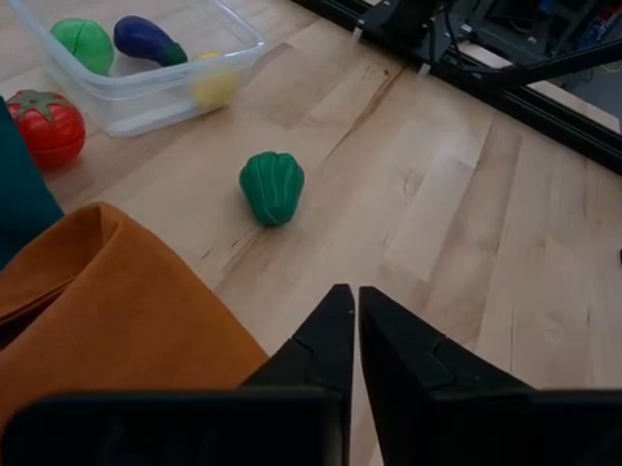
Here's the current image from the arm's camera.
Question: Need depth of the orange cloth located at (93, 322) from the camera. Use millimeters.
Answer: about 171 millimeters

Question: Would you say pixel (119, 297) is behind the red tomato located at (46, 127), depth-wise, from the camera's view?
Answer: nope

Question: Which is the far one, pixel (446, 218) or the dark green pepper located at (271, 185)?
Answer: pixel (446, 218)

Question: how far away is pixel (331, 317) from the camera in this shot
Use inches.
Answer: about 3.3 inches

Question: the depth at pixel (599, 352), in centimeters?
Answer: about 34.2 centimeters

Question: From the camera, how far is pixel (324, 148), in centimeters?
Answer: about 41.1 centimeters

